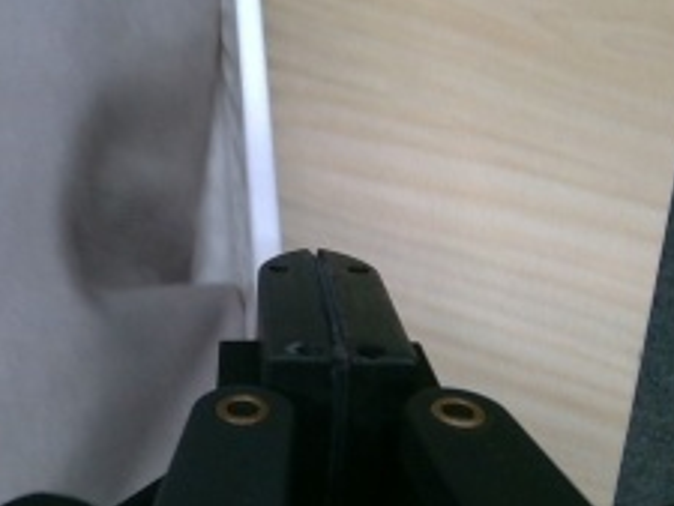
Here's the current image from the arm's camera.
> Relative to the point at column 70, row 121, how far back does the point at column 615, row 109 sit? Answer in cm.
6.6 cm
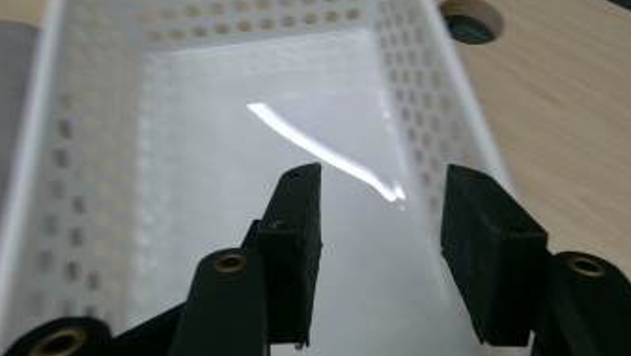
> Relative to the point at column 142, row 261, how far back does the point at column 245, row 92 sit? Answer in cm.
4.5 cm
